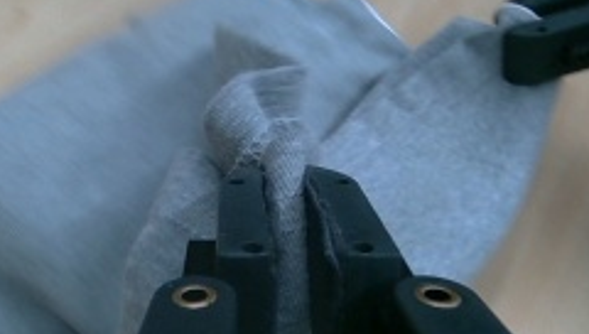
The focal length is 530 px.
How much extra depth does the spot at (322, 13) have over the spot at (391, 173)? Measure in cm. No need to be exact. Number only.
Answer: 13
How much extra depth does the spot at (276, 1) have over the spot at (523, 133)? Measure in cm. No need to be exact. Number only.
Answer: 11
How much extra depth does the spot at (585, 254) have over the spot at (501, 55)? Measure in cm. No need to be exact. Number only.
Answer: 7
